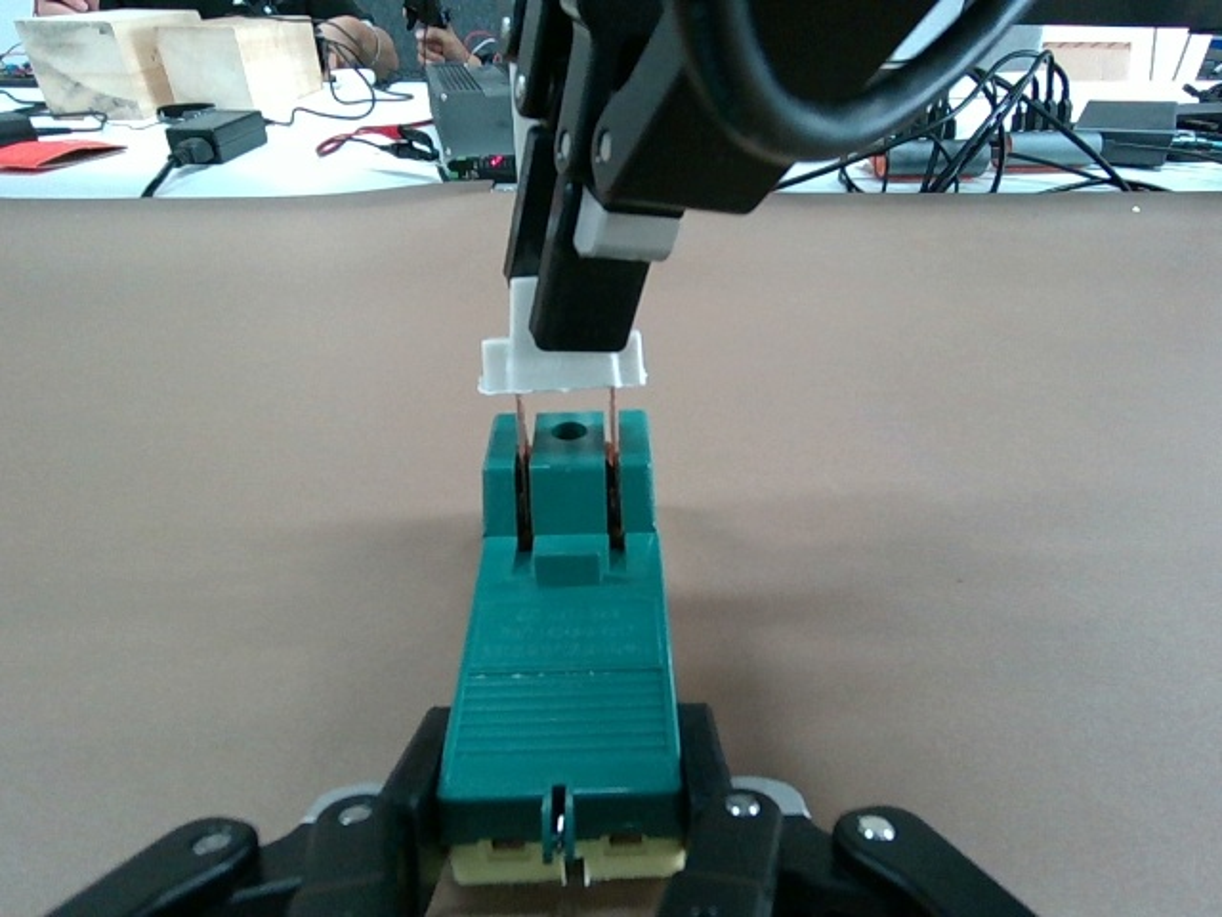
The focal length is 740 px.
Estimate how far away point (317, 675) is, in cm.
18.0
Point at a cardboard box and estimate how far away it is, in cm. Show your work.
Location: (256, 65)
Edge pixels: (165, 63), (317, 63)
Apparent size = 317 - 165 = 152 px
True size ≈ 17.5 cm
Distance = focal length · true size / apparent size = 740 · 17.5 / 152 = 85.2 cm
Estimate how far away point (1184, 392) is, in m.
0.298
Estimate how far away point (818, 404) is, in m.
0.290
